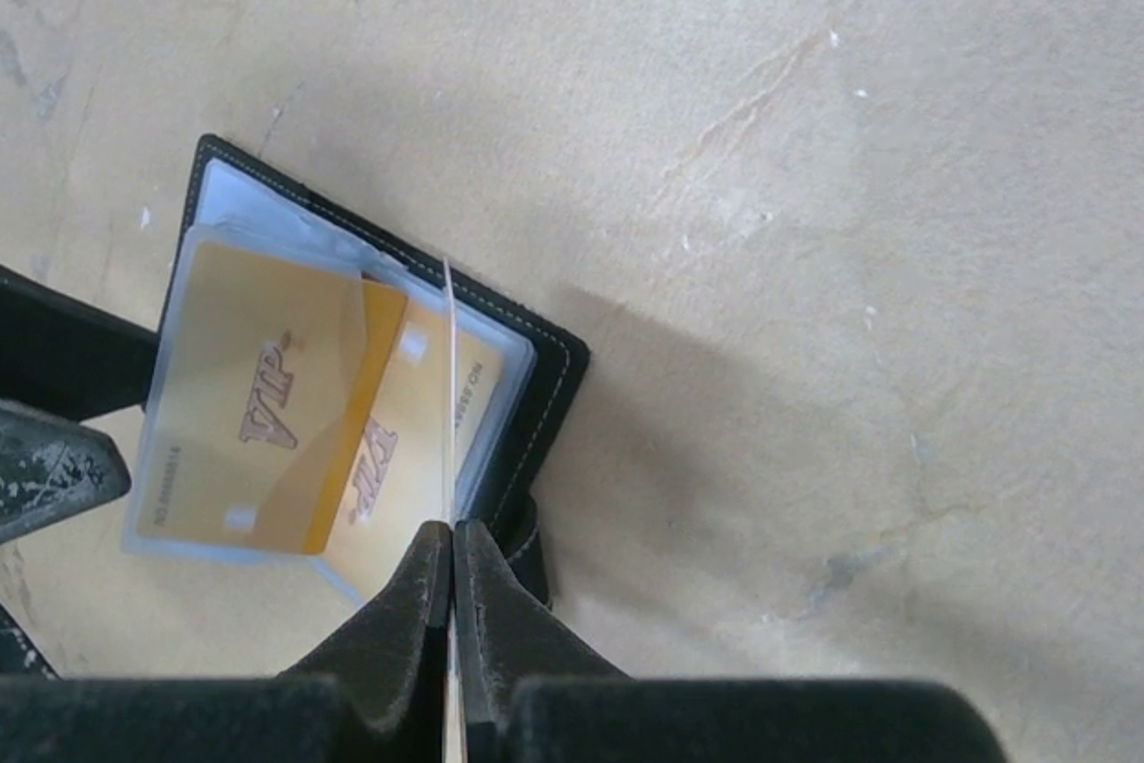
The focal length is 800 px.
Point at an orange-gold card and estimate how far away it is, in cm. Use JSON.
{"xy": [286, 325], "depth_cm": 19.4}
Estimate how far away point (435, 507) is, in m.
0.210
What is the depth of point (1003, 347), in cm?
14.0
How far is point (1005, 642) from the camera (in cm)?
14.4
